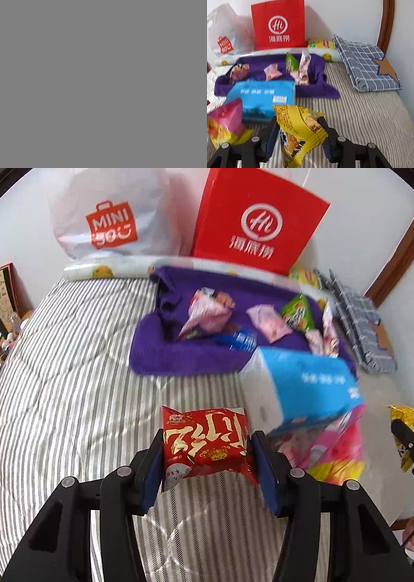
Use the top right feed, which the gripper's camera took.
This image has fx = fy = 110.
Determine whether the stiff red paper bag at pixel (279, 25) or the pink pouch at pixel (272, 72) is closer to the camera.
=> The pink pouch
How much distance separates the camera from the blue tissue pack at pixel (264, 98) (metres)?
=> 0.183 m
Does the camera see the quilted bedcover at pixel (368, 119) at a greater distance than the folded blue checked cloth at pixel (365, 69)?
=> No
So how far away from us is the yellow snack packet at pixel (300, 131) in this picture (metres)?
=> 0.080 m
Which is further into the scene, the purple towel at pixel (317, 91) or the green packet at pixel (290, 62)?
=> The green packet
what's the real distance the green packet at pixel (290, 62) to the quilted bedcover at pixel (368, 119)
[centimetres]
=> 28.0 cm
